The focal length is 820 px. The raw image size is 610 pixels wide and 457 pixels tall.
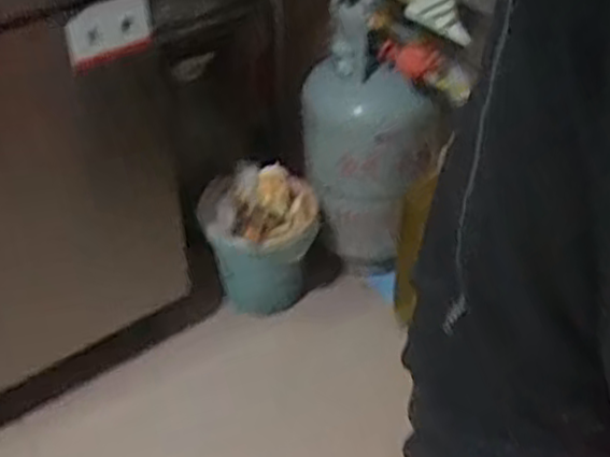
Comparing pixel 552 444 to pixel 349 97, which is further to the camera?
pixel 349 97

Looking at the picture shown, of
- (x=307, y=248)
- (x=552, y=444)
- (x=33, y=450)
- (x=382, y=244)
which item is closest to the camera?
(x=552, y=444)

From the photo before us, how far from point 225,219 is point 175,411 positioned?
41.5cm

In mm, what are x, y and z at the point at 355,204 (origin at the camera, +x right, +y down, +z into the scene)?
(108, -50, 1768)

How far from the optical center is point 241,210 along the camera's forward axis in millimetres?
1761

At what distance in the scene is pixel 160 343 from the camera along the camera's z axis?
177.7cm

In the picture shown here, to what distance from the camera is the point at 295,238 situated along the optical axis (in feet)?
5.619

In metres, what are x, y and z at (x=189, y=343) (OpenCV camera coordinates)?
(-0.246, 0.246, 1.749)

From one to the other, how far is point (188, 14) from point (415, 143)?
21.03 inches

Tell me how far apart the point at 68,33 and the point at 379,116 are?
669mm

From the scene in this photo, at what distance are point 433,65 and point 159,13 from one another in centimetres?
52.6

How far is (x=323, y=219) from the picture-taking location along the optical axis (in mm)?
1735

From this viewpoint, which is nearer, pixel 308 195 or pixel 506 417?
pixel 506 417

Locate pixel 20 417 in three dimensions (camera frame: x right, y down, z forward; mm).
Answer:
(-568, 379, 1617)

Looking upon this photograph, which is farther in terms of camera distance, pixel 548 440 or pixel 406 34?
pixel 406 34

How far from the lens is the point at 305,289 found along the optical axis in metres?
1.861

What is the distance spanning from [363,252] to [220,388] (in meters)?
0.471

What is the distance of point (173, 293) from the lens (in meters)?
1.741

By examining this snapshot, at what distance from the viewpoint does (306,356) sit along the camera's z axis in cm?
176.2

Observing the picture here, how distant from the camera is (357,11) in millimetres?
1646

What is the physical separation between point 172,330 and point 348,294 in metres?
0.410

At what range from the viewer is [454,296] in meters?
0.331

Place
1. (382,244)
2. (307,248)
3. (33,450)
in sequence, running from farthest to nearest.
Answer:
(382,244)
(307,248)
(33,450)
